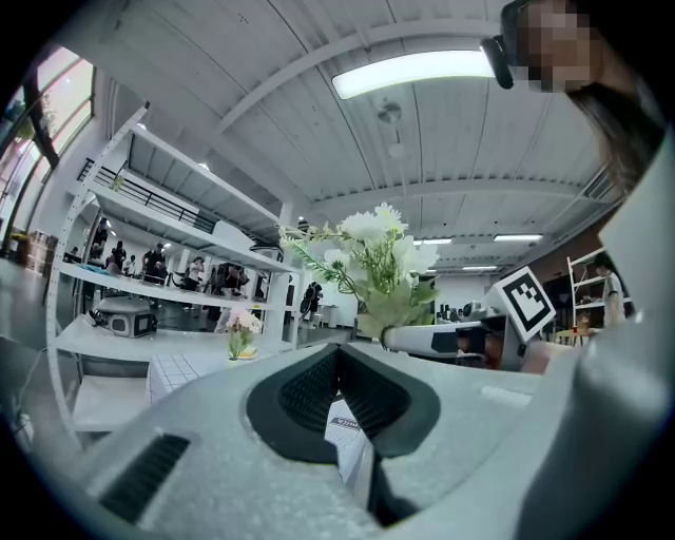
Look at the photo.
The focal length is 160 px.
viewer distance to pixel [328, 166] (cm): 201
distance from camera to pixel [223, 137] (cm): 129
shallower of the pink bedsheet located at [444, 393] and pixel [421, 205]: not found
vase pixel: [240, 334]
